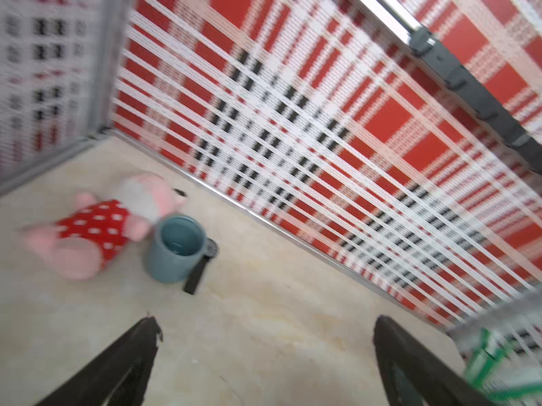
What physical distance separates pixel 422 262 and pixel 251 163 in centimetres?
57.0

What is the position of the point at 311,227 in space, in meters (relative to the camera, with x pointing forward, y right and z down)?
(0.670, 0.117, 0.067)

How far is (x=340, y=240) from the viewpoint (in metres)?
0.682

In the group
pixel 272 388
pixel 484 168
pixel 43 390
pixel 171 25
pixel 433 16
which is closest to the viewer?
pixel 43 390

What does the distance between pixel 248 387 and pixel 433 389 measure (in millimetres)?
335

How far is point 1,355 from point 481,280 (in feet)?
3.270

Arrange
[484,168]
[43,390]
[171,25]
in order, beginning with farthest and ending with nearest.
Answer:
1. [484,168]
2. [171,25]
3. [43,390]

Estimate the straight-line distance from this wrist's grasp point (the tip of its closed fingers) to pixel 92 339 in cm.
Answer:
28.1

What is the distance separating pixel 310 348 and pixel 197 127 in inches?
19.37

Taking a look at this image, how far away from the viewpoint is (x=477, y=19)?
0.372 metres

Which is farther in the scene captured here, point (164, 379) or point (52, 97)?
point (52, 97)

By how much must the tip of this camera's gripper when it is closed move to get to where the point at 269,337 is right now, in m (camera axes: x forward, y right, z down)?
(0.299, 0.000, 0.167)

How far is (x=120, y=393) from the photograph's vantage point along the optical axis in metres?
0.077

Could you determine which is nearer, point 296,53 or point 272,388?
point 272,388

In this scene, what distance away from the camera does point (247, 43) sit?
42.2cm

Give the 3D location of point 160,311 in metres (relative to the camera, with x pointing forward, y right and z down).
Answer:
(0.321, -0.157, 0.144)

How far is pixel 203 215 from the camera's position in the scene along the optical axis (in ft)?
1.599

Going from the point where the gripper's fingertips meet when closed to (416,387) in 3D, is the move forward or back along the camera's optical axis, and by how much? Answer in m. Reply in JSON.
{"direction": "back", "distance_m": 0.024}

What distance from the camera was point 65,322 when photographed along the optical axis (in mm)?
256

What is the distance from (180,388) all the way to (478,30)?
0.664m

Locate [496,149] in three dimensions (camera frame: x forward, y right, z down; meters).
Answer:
(0.487, 0.468, -0.104)

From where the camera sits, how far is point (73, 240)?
0.247 metres

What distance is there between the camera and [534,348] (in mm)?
638

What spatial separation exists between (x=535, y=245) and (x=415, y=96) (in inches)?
20.11

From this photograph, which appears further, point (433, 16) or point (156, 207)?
point (433, 16)

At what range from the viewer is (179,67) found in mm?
454

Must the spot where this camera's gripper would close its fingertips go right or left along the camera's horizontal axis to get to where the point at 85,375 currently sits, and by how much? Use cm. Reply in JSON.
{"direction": "left", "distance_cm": 5.0}
